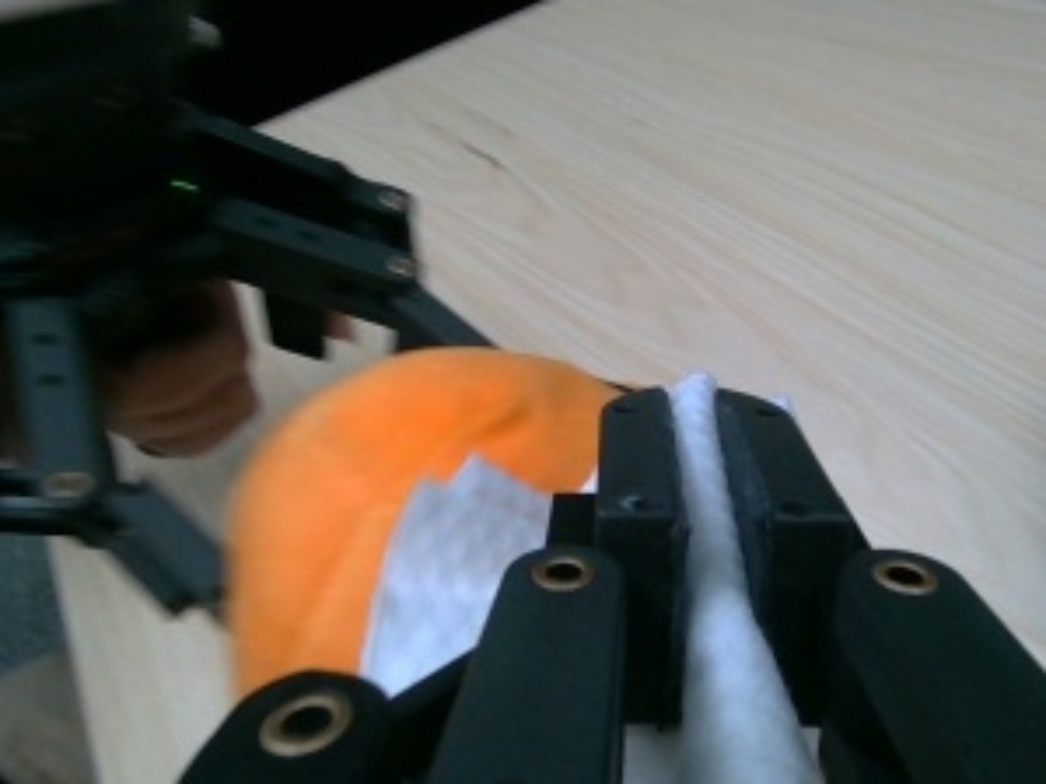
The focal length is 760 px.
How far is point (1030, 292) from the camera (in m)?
0.294
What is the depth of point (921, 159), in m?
0.370
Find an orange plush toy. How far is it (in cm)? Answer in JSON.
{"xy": [446, 404], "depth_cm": 13.4}
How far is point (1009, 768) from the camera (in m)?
0.047
